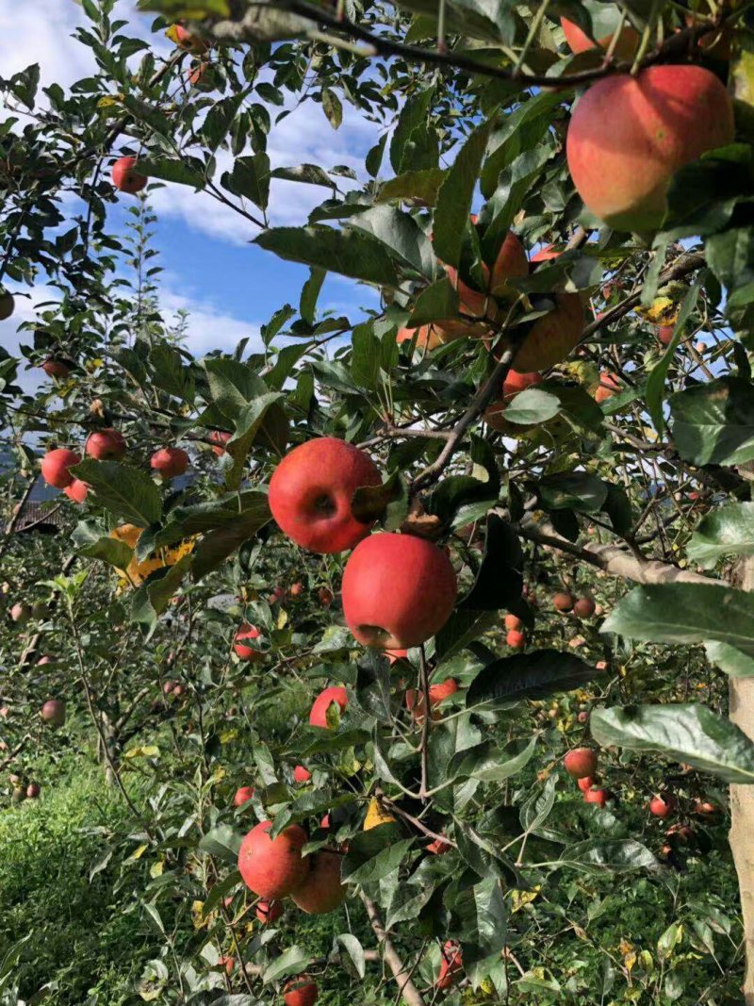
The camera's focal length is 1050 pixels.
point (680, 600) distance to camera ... 477 mm
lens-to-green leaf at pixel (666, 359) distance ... 506 mm
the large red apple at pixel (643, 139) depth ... 503 mm
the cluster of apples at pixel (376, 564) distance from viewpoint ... 661 mm
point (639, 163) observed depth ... 511 mm
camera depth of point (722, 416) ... 563 mm
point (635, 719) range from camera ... 526 mm
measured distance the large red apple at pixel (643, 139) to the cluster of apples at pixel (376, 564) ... 295 mm
